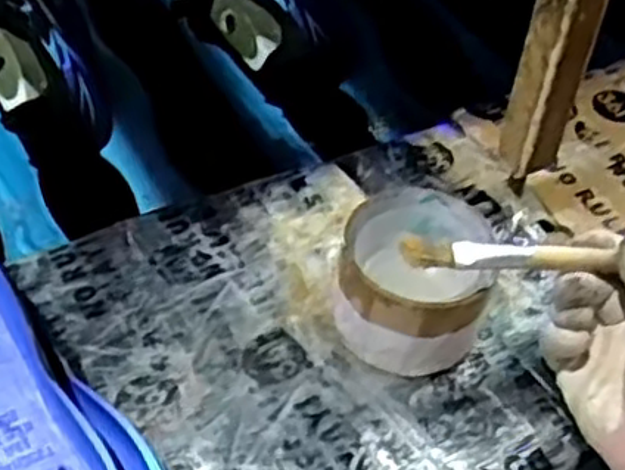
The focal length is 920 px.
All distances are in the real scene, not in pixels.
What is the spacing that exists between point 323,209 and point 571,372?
17.1cm

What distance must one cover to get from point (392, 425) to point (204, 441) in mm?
91

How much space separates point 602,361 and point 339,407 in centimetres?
12.9

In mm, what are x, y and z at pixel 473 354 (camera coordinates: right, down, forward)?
(84, 62, 473)

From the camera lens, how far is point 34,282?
1.604 feet

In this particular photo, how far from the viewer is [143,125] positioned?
0.650 metres

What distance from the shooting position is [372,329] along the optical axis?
443 mm

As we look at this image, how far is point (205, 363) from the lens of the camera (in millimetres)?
458

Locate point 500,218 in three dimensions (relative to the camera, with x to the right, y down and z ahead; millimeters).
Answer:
(104, -8, 514)

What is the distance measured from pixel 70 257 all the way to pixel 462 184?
22.6 cm

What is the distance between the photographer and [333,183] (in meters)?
0.549

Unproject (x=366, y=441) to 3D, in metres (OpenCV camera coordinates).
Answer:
(0.026, 0.098, 0.427)

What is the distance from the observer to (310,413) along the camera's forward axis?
1.448 feet

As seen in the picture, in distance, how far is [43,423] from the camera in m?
0.388

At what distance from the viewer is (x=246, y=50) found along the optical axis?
2.156 feet

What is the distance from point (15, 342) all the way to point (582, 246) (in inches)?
10.31

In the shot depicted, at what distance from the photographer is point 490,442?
435 millimetres

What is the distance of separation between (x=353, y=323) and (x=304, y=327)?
0.034m
